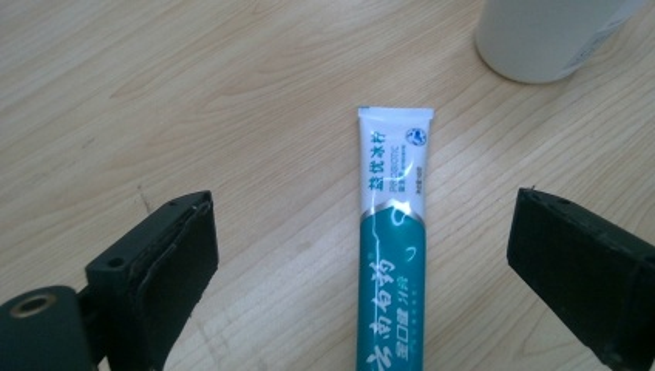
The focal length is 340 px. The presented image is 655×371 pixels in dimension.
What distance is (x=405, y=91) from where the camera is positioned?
0.22 metres

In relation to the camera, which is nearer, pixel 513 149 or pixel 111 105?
pixel 513 149

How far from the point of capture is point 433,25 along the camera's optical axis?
237mm

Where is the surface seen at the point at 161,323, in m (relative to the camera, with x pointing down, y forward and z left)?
(0.028, 0.067, 0.034)

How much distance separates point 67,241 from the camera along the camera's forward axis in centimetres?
21.7

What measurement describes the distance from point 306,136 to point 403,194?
0.08 m

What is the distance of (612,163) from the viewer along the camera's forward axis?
192 millimetres

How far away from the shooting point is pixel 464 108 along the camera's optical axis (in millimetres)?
214

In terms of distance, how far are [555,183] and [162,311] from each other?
8.20 inches

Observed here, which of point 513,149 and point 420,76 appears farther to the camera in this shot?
point 420,76

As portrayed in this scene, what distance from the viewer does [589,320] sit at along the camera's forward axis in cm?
7.1

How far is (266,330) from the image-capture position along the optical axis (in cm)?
18.5

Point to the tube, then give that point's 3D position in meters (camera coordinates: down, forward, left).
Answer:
(394, 249), at (0.033, 0.171, -0.034)

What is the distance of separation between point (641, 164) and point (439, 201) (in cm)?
11.6

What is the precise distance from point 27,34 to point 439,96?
34.1cm

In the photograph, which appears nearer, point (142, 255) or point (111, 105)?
point (142, 255)

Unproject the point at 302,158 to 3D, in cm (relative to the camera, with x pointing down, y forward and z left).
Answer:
(-1.7, 21.5, 1.7)

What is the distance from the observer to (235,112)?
23.3 centimetres
